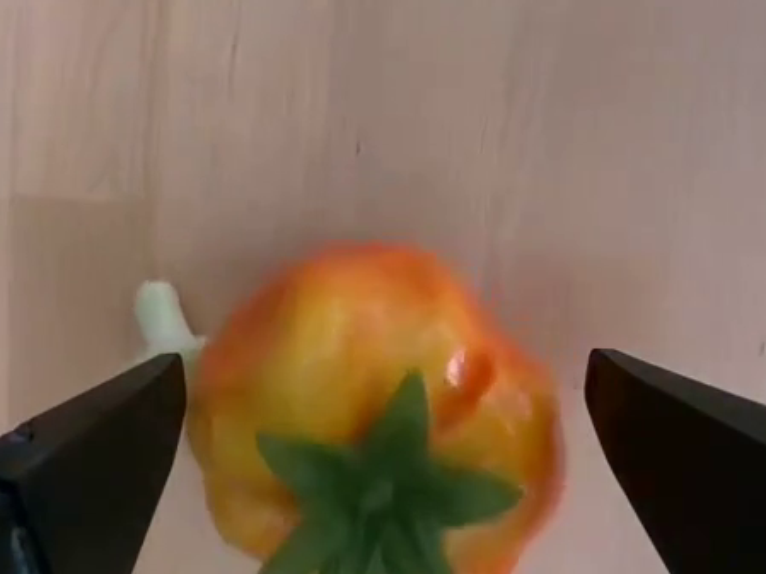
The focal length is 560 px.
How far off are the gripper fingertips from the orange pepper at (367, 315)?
1.9 centimeters
